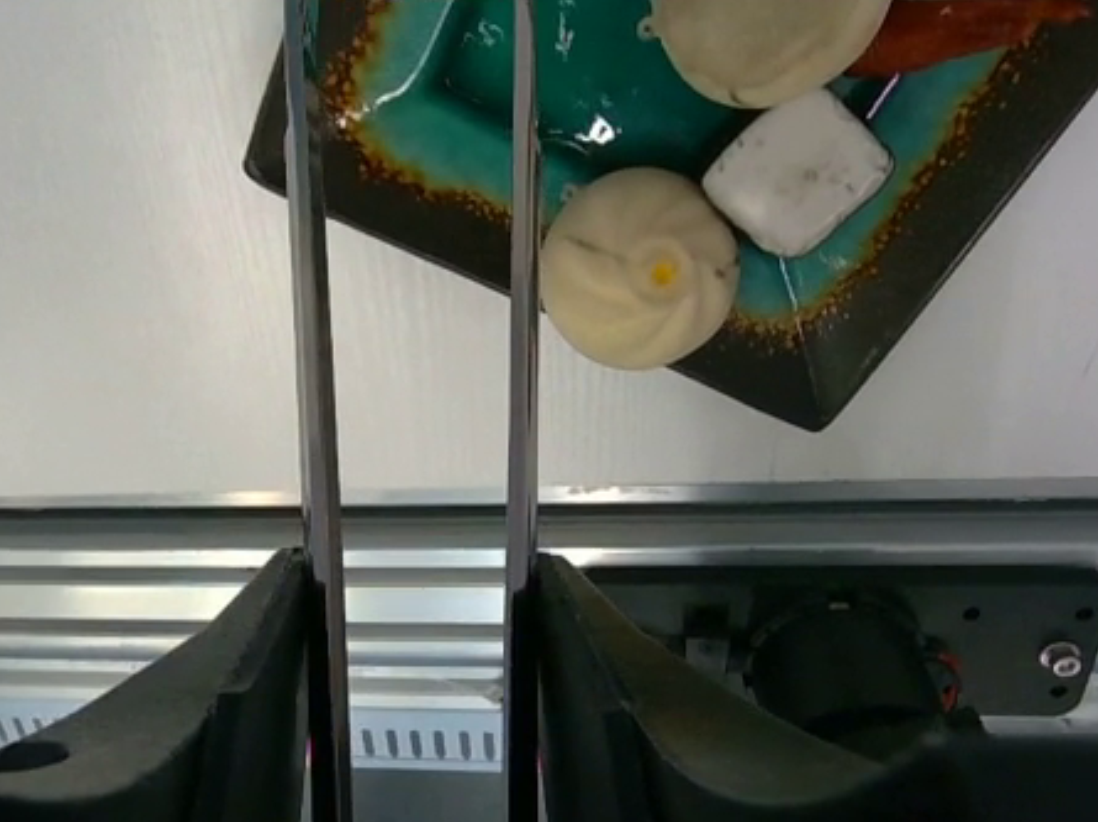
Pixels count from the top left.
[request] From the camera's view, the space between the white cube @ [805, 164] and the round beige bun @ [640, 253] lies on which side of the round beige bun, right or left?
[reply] right
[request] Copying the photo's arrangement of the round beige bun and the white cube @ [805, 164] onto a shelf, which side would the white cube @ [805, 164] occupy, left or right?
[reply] right
